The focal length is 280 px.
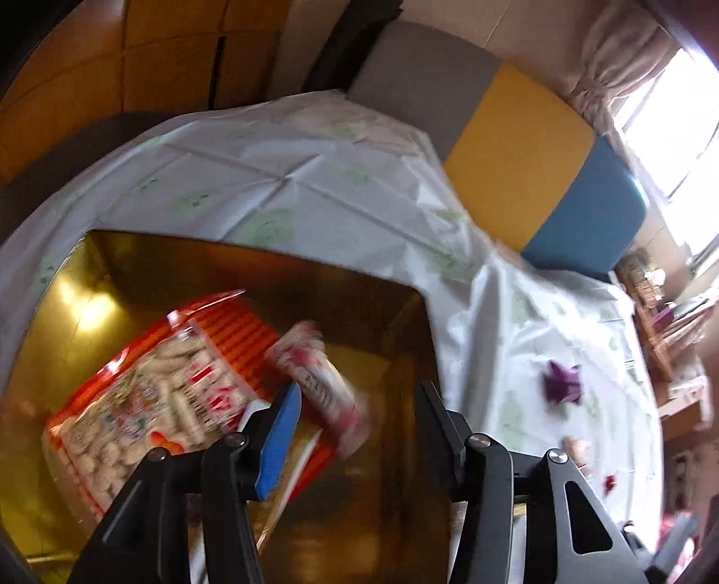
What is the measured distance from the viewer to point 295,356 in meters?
0.171

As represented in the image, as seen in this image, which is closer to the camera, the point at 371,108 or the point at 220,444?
the point at 220,444

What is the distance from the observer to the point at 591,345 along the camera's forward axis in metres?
0.359

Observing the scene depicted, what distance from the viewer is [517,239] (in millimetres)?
784

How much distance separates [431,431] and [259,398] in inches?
4.44

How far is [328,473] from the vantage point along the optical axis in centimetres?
15.6

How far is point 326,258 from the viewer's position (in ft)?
0.812

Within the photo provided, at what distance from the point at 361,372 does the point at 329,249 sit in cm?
12.0

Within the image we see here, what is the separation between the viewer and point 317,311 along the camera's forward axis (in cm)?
21.1

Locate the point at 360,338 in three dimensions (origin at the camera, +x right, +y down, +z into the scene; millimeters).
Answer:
(2, 19, 214)

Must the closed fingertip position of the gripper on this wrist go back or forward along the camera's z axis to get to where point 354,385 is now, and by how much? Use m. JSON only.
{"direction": "forward", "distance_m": 0.063}

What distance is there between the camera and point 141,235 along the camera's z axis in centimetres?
14.7

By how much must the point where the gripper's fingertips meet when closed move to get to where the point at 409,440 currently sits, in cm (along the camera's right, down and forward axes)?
(3.5, 4.9, 3.7)

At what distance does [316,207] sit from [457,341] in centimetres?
20.0

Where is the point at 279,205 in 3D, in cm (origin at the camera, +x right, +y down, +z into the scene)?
(-8.2, -11.4, 26.9)

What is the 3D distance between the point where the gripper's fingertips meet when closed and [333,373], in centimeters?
4.5

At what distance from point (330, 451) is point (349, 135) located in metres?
0.498

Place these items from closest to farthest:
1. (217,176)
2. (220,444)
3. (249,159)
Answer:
(220,444), (217,176), (249,159)

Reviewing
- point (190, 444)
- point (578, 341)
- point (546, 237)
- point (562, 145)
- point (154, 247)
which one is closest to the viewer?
point (190, 444)

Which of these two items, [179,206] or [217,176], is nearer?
[179,206]

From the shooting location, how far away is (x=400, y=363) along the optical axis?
204 millimetres

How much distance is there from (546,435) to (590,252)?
84.9 centimetres

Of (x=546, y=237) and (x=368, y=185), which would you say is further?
(x=546, y=237)

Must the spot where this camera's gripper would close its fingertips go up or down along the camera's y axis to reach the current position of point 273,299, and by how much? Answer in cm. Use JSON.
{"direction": "up", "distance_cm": 4.6}

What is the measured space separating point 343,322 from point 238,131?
364mm

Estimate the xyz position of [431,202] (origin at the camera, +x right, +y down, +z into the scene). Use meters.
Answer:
(0.112, -0.169, 0.386)

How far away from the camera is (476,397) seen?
0.712ft
